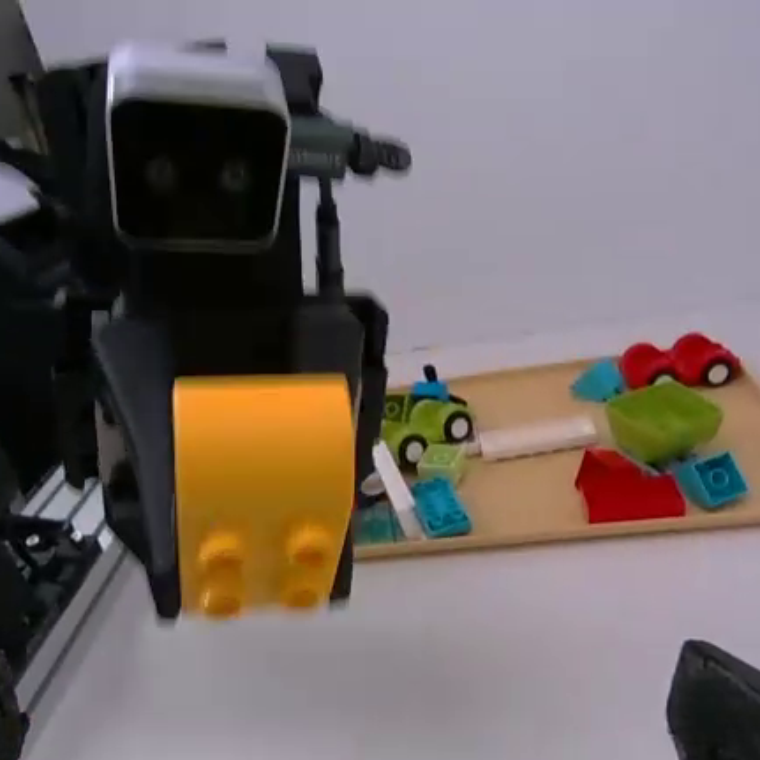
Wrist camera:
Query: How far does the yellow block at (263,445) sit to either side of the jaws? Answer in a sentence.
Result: The TCP must translate sideways to align with the yellow block at (263,445), by 0.014 meters to the left.
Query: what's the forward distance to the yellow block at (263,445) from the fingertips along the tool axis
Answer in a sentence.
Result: Along the tool axis, the yellow block at (263,445) sits beyond the tool tip by 0.035 meters.
